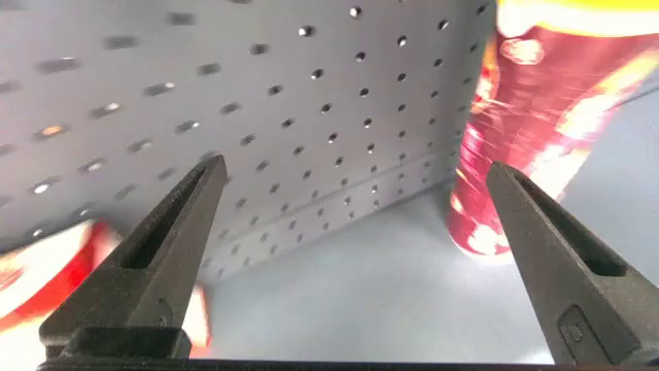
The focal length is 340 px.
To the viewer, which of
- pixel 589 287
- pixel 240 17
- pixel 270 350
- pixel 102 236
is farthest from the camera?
pixel 270 350

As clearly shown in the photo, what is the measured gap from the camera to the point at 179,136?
0.171m

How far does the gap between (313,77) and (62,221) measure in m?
0.155

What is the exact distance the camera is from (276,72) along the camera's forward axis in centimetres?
16.8

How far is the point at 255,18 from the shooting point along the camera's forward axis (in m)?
0.145

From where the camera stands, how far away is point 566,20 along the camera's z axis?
0.130 m

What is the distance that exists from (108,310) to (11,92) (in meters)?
0.115

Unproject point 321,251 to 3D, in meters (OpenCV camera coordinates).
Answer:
(-0.008, 0.053, 0.294)

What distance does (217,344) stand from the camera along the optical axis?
10.24 inches

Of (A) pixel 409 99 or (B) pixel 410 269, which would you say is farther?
(B) pixel 410 269

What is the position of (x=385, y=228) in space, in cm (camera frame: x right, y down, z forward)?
(4.9, 3.3, 30.0)

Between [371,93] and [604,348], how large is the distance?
163 millimetres

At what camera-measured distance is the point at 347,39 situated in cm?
17.1

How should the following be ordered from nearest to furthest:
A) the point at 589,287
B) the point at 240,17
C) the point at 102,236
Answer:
the point at 589,287 < the point at 240,17 < the point at 102,236

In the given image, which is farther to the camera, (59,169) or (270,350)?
(270,350)

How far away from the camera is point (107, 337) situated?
0.063m

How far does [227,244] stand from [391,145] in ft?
0.471

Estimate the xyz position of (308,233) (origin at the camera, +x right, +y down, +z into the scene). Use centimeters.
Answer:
(-1.9, 3.6, 28.8)

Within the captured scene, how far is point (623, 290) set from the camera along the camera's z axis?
7.6 cm

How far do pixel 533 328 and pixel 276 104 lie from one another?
238mm

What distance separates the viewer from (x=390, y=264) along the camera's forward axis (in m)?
0.283

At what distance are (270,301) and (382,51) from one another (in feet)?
0.674

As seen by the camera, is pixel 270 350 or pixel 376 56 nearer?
pixel 376 56
